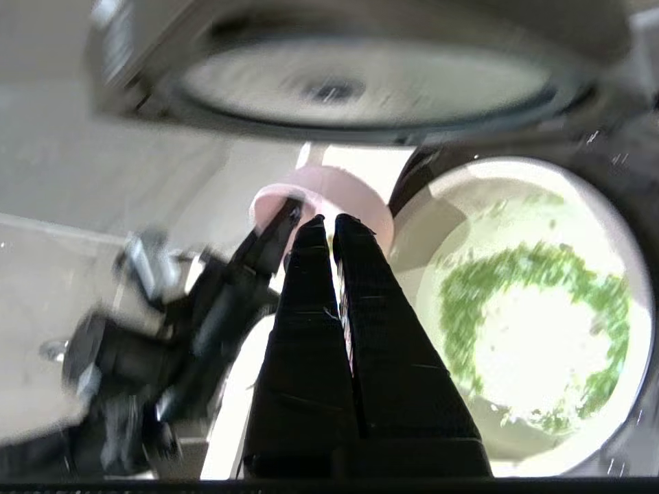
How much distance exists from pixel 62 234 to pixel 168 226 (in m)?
0.16

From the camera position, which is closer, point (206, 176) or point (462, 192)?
point (462, 192)

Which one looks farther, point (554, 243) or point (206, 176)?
point (206, 176)

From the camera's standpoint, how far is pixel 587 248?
0.36m

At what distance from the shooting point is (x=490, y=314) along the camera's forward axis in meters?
0.45

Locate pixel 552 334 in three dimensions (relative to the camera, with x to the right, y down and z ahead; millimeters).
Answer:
(196, 78, 401)

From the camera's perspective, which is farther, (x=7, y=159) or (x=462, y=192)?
(x=7, y=159)

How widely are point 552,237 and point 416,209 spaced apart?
4.64 inches

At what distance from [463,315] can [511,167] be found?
181 millimetres

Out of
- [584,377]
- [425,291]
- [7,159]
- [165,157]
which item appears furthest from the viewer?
[165,157]

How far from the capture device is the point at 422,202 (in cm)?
39.5

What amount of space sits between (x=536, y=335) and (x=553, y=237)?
0.301 ft

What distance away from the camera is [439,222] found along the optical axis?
421mm

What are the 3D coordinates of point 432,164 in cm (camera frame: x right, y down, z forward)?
(9.0, -7.3, 39.5)

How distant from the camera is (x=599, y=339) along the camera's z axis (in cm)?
36.8

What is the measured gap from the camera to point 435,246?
44.6 cm

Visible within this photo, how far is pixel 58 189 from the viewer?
606mm

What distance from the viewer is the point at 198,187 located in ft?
2.37

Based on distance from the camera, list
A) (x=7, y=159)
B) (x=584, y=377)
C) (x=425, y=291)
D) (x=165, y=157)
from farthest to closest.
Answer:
(x=165, y=157) > (x=7, y=159) > (x=425, y=291) > (x=584, y=377)

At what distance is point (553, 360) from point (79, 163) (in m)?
0.64

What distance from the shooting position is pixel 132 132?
64.7 centimetres

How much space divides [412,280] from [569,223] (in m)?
0.15

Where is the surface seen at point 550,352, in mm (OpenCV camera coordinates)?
(194, 93, 399)
